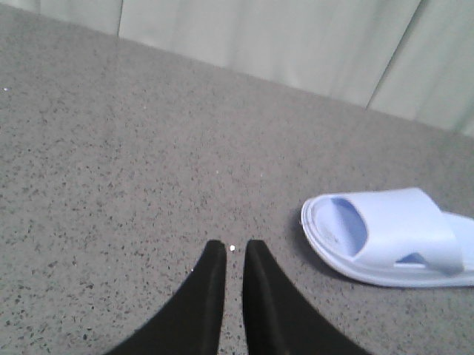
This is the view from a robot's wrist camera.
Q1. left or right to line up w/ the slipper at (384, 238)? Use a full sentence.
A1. With the gripper as reference, the slipper at (384, 238) sits to the right.

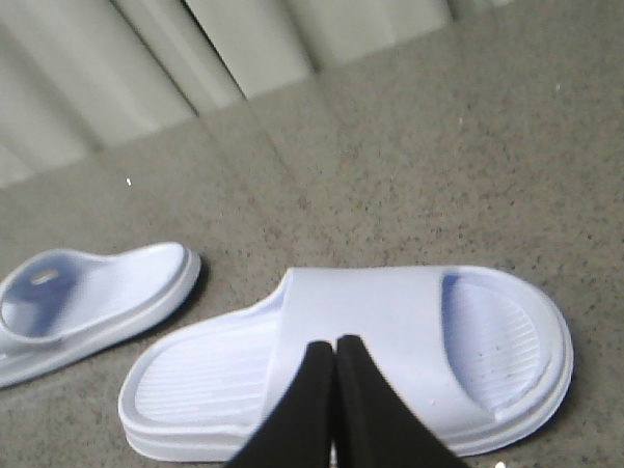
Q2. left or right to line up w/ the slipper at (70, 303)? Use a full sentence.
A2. With the gripper as reference, the slipper at (70, 303) sits to the left.

